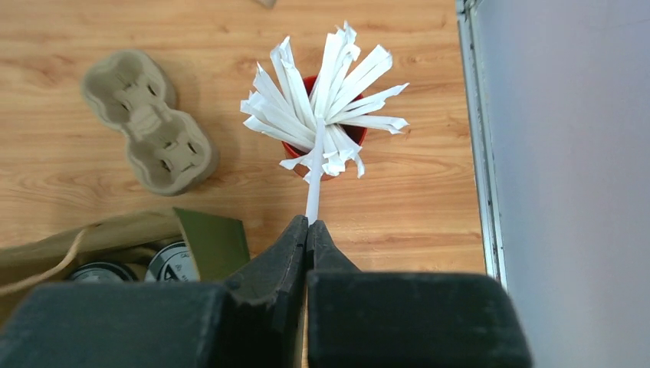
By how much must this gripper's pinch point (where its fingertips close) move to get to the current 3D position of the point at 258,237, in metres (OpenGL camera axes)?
(-0.090, -0.066, -0.352)

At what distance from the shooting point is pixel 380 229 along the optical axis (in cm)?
51.3

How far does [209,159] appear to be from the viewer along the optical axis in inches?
17.34

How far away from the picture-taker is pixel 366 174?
523 millimetres

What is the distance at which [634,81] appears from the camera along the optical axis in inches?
13.04

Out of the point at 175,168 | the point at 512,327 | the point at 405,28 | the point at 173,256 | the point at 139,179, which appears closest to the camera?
the point at 512,327

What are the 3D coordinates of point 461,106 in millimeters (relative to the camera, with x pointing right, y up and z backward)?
(234, 127, -547)

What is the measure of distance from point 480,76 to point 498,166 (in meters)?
0.168

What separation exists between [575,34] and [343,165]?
1.136 ft

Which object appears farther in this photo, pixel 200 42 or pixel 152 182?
pixel 200 42

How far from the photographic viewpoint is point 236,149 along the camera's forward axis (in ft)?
1.697

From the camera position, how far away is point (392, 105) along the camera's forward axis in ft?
1.774

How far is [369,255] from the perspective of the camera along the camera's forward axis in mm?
506

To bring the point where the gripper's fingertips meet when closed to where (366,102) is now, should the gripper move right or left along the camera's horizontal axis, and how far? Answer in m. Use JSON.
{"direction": "right", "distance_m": 0.056}

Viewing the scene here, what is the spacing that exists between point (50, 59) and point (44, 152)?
0.153 meters

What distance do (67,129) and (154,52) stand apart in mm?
180

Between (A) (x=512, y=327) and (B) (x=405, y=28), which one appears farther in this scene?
(B) (x=405, y=28)

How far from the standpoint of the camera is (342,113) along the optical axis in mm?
376

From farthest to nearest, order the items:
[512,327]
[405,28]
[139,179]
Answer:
[405,28] → [139,179] → [512,327]

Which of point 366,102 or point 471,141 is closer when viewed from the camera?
point 366,102

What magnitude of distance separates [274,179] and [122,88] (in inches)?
10.28

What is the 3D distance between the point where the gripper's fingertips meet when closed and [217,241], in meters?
0.227

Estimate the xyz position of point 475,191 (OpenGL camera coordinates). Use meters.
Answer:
(0.248, -0.015, -0.528)

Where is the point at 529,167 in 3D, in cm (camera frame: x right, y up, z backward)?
(31.2, 2.2, -49.1)

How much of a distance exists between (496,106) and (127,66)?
0.589 m

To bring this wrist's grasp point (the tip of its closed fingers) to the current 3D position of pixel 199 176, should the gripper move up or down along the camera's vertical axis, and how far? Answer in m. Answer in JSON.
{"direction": "up", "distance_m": 0.025}

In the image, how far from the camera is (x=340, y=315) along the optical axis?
0.032 meters
